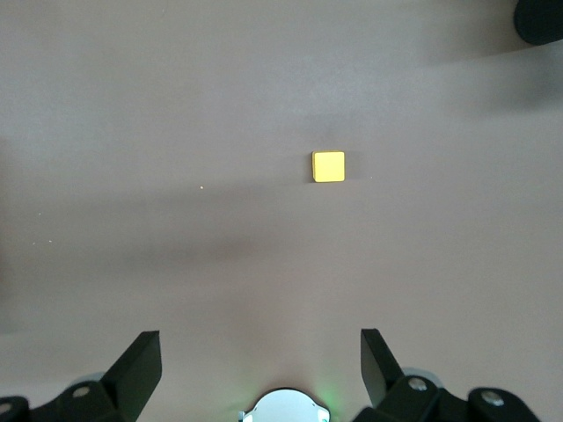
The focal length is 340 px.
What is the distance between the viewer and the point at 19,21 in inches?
21.98

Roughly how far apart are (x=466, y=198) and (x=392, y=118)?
8.18 inches

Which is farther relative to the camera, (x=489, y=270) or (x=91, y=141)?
(x=489, y=270)

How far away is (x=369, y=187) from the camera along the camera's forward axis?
62.8 centimetres

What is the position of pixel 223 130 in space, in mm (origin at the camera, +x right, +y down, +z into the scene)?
(-107, -145, 603)

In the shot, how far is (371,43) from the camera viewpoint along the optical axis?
22.44 inches

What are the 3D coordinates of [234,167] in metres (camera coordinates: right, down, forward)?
(-0.089, -0.082, 0.619)

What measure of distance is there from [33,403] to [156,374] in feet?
2.75

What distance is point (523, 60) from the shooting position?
577 millimetres

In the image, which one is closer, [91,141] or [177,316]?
[91,141]

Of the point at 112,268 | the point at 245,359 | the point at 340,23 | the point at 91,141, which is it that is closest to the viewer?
the point at 340,23

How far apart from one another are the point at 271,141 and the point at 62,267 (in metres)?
0.48

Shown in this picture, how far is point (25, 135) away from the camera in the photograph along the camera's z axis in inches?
23.72

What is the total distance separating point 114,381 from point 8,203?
2.278ft

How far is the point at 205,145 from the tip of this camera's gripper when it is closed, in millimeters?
497

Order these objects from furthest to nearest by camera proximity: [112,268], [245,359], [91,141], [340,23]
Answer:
[245,359]
[112,268]
[91,141]
[340,23]

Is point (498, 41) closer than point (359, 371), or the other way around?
point (498, 41)

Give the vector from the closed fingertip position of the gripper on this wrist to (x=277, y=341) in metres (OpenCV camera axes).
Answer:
(-0.002, 0.208, 0.539)

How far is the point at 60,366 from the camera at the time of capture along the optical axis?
71.6cm

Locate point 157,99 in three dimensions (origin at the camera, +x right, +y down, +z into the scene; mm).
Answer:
(-219, -196, 590)

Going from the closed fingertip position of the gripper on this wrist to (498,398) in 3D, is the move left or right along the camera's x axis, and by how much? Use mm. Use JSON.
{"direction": "right", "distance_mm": 70}

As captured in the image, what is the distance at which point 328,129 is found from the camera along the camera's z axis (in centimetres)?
60.3

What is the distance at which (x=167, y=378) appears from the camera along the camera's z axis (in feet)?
2.37

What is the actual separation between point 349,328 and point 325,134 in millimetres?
391

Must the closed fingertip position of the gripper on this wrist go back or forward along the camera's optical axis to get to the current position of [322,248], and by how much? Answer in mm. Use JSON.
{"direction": "forward", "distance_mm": 492}

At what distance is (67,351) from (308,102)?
0.70 m

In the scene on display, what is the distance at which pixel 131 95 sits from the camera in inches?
23.13
